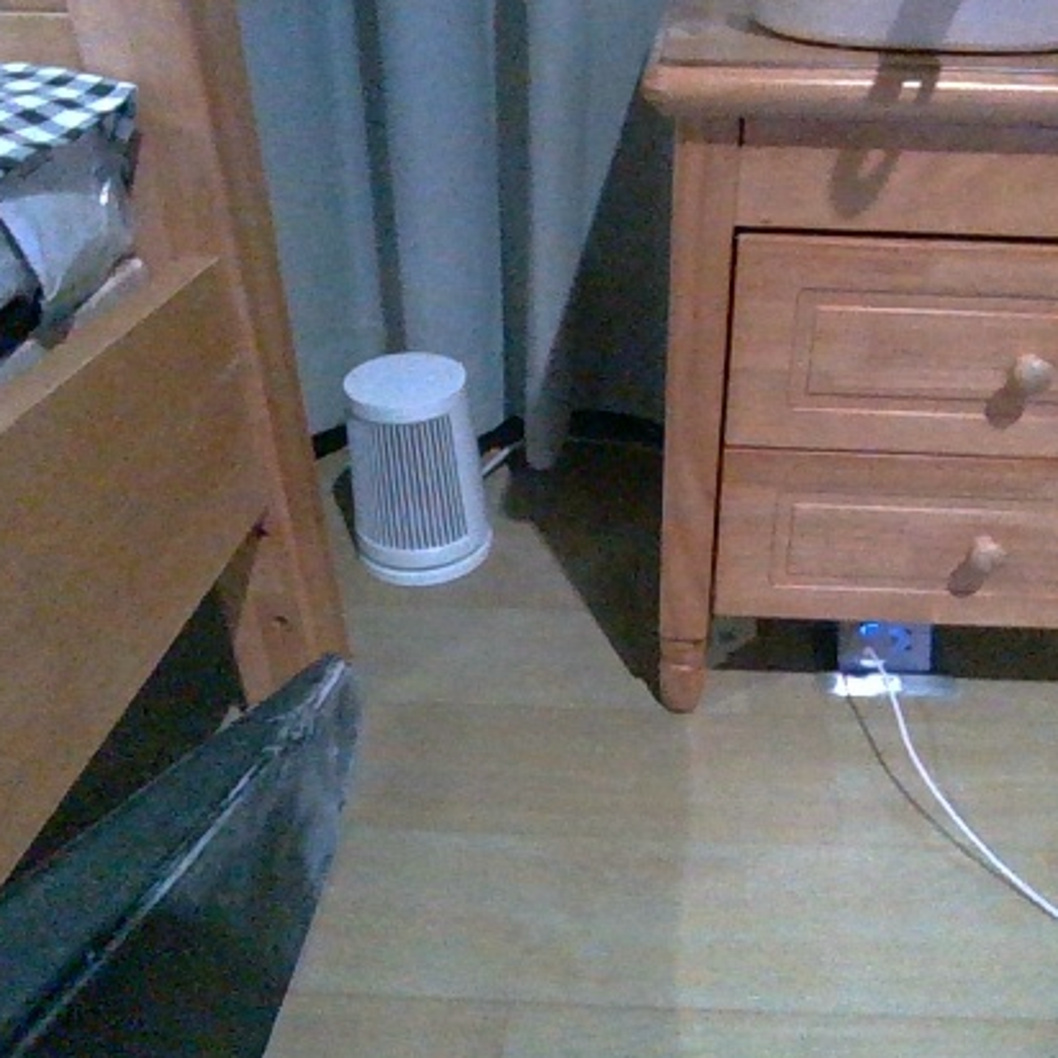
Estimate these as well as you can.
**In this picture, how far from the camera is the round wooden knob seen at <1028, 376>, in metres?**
0.656 m

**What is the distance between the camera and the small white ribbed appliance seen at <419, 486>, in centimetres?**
89.6 cm

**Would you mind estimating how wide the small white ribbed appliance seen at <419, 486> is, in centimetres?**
10.9 cm

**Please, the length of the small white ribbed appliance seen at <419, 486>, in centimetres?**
21.2 cm

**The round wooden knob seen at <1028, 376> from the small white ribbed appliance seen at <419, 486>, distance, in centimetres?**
51.4 cm

